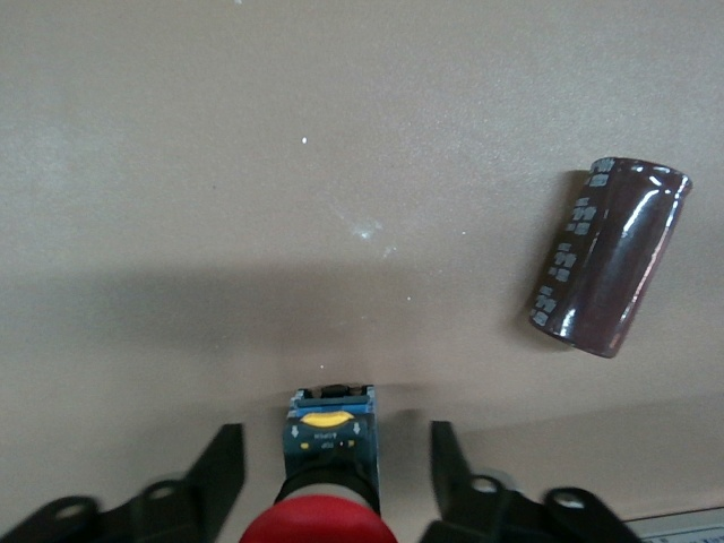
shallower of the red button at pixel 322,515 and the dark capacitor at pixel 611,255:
red button
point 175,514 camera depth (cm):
10
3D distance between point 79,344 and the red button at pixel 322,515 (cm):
12
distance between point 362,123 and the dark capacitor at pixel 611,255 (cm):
9
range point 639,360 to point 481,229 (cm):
8
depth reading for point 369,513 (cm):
10
